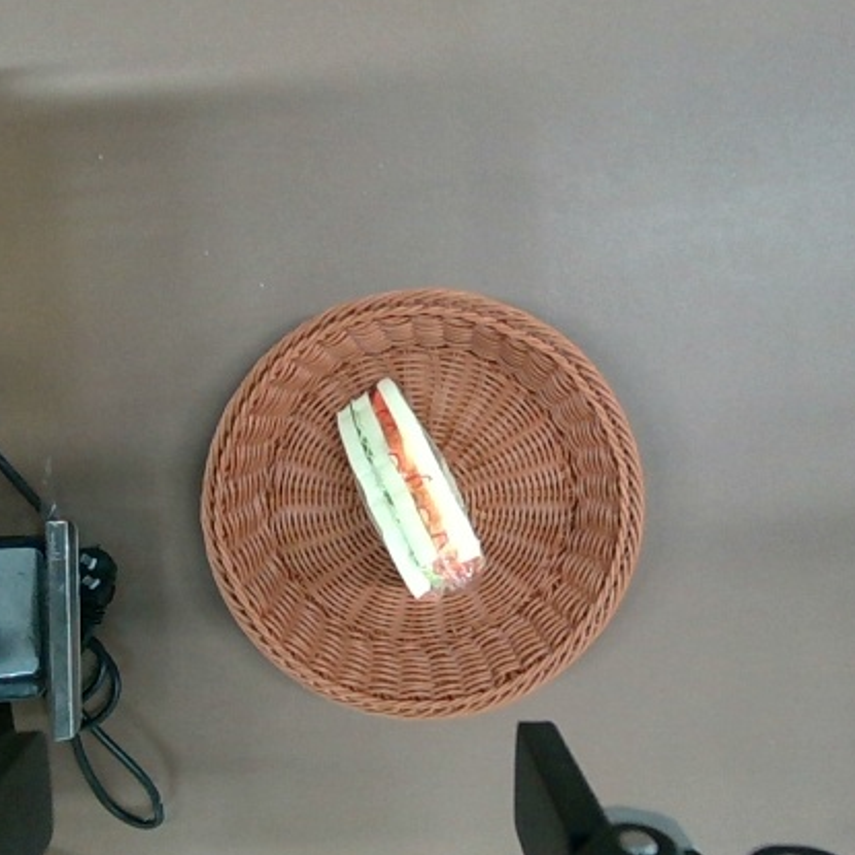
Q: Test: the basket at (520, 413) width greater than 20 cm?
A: Yes.
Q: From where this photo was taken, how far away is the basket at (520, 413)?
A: 21.9 in.
